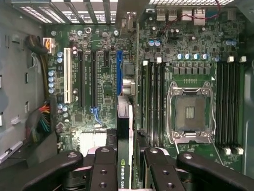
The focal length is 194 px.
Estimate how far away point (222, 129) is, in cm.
31.5
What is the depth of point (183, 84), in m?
0.316
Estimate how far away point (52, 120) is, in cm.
29.5
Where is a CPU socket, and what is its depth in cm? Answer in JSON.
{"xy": [189, 112], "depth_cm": 31.7}
